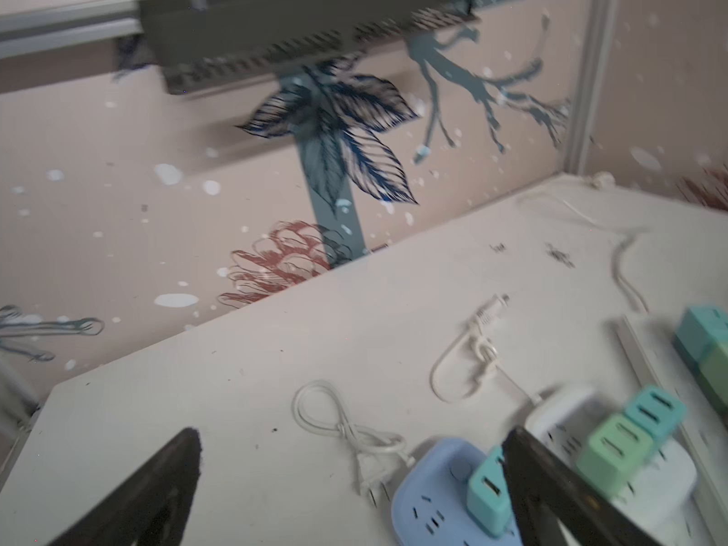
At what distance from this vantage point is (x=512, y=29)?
59.3 centimetres

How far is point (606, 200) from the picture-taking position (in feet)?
2.07

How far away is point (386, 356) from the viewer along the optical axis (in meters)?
0.42

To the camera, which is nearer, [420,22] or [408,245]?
[420,22]

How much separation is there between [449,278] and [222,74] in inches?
16.48

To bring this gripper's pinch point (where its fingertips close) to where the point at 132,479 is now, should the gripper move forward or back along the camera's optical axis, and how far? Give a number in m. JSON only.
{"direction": "back", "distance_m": 0.025}

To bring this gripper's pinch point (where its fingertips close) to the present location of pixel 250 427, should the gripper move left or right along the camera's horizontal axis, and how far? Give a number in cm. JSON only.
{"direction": "left", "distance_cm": 13.1}

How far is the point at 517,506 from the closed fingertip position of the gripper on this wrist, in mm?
50

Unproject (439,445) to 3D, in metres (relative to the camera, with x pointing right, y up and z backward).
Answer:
(0.069, -0.149, -0.292)

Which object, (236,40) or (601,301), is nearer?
(236,40)

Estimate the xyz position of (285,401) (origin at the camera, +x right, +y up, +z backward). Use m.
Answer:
(-0.100, -0.151, -0.387)

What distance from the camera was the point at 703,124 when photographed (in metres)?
0.56

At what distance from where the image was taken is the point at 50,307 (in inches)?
17.66

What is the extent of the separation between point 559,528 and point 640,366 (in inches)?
13.69

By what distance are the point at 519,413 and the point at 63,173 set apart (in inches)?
24.92

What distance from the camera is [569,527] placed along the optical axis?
0.07 metres

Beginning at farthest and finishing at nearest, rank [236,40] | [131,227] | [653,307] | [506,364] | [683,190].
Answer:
[683,190] → [131,227] → [653,307] → [506,364] → [236,40]

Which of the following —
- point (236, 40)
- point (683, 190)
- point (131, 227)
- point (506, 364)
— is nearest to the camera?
point (236, 40)

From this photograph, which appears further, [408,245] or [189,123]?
[408,245]

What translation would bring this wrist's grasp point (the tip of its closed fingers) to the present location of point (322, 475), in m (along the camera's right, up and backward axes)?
(-0.037, -0.143, -0.219)

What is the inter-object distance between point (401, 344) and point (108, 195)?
0.47 metres

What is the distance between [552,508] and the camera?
0.249 feet

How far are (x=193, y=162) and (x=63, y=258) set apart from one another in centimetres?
23.0

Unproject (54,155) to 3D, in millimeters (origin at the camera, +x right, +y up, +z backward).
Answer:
(-411, 146, -384)

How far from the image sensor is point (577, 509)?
0.07 meters

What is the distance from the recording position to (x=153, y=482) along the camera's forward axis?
72 mm

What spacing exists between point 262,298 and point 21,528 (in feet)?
1.22
